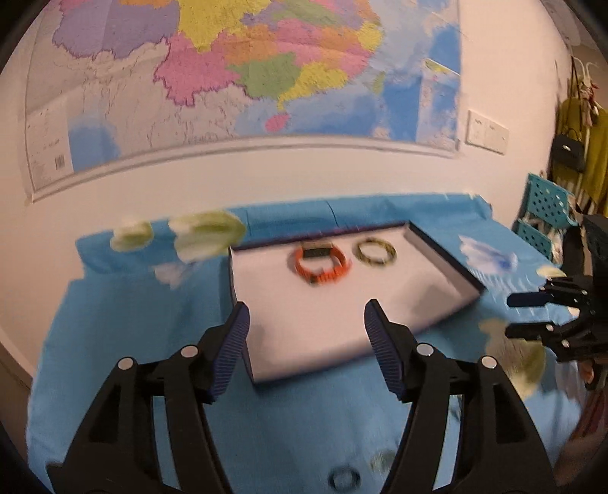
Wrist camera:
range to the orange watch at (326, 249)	32 cm.
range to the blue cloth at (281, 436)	13 cm.
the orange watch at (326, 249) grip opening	7 cm.
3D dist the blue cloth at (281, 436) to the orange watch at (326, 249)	23 cm.
